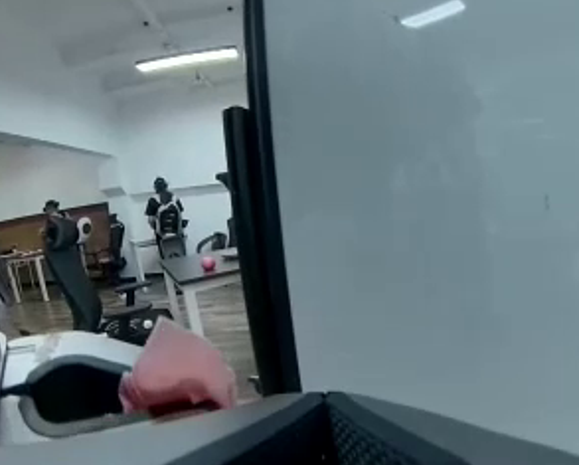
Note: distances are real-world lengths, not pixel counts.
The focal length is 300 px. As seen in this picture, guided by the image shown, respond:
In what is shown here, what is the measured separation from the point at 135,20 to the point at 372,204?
435.3cm

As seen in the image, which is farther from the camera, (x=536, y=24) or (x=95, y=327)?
(x=95, y=327)

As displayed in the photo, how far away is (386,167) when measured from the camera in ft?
0.657

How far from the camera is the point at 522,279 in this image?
0.538ft

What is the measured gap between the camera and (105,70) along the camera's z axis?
12.880ft

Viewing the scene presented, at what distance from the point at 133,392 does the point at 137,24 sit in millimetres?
4474

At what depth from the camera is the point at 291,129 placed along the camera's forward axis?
0.232 metres

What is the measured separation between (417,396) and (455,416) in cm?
3.6

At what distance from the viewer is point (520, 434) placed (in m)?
0.169

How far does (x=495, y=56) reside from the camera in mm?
154

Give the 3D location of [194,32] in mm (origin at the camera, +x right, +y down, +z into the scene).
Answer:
(-1309, -2663, 3564)

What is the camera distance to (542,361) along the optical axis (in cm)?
16.0

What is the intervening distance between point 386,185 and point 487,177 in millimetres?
69

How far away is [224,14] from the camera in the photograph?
331.5cm

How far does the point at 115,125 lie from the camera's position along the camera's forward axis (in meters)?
4.551

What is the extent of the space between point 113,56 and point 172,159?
1774 mm

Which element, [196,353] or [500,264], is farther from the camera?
[500,264]

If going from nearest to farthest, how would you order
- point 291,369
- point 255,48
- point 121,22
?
point 255,48 < point 291,369 < point 121,22

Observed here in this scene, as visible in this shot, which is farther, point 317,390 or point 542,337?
point 317,390

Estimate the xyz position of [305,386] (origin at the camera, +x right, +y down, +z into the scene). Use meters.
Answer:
(0.013, 0.146, 0.262)

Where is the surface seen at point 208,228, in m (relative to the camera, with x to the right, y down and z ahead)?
(-1.333, -0.069, 4.871)

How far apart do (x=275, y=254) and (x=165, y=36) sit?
4.438 m

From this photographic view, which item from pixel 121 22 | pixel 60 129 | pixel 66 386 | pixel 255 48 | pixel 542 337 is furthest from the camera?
pixel 60 129
